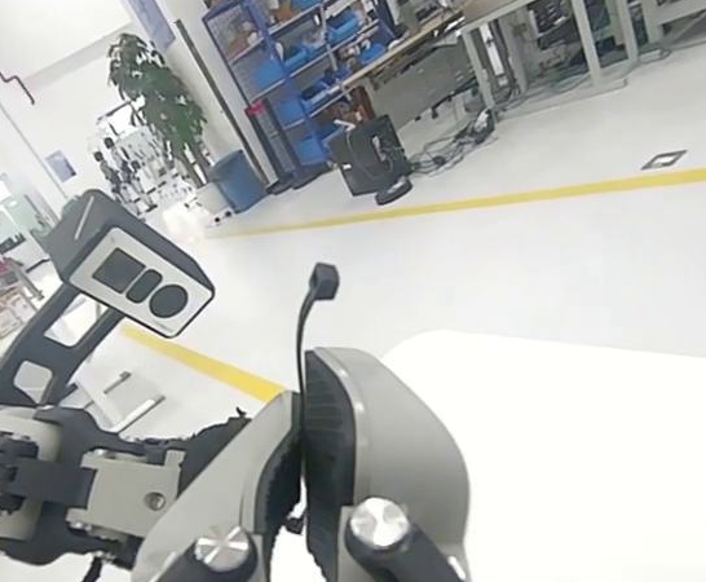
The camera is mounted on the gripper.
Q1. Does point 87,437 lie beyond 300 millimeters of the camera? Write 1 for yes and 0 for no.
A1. 0

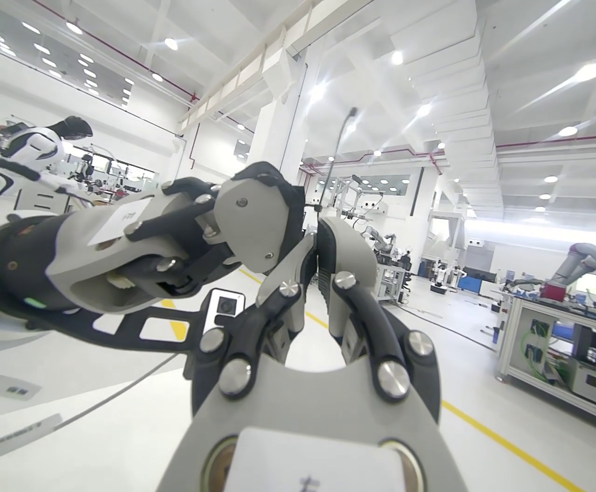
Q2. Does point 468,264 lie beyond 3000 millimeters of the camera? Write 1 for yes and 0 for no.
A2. 1

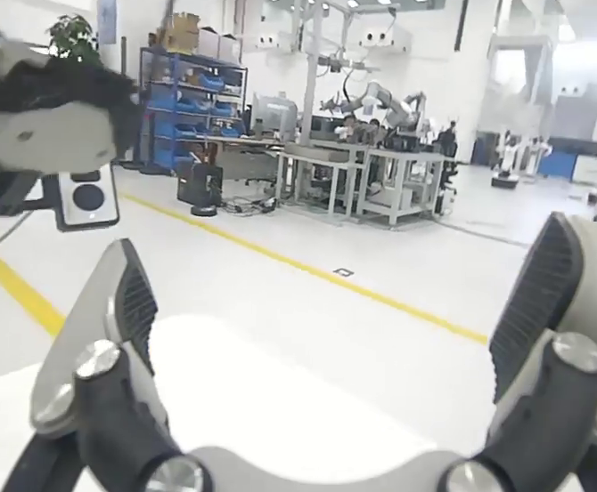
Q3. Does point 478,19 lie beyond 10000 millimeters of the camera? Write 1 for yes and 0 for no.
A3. 0

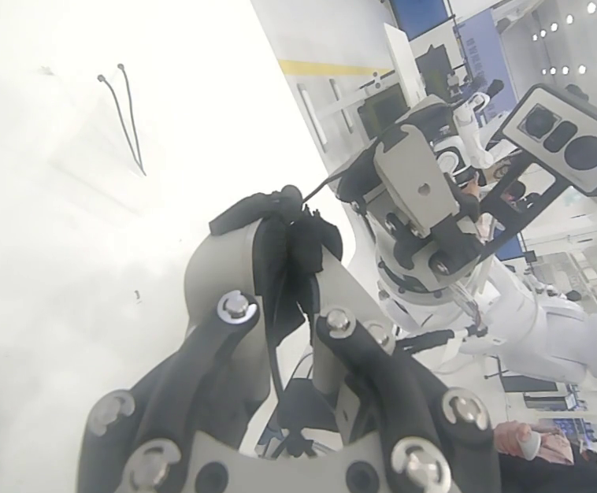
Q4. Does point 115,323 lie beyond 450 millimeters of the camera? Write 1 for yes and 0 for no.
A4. 0

